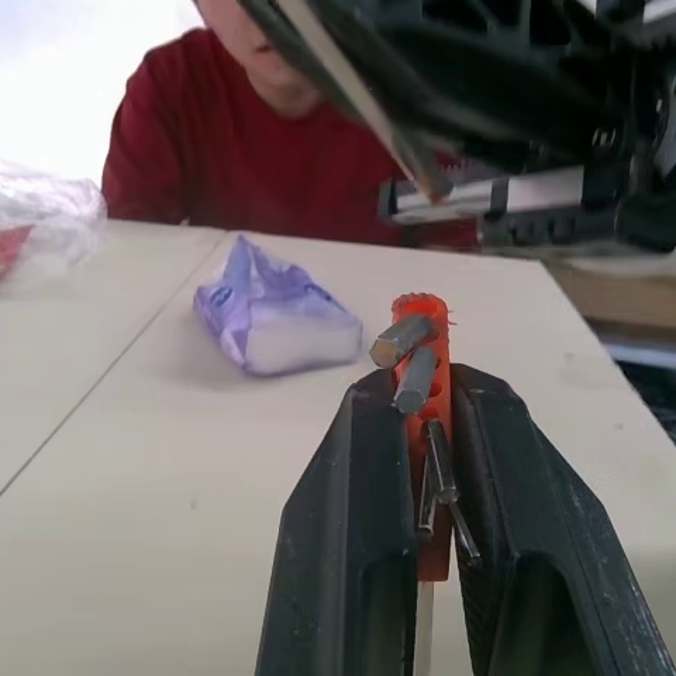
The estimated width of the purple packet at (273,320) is 9.9 cm.
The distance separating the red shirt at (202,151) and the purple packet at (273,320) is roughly 47.9 cm.
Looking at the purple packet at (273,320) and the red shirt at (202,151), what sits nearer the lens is the purple packet.
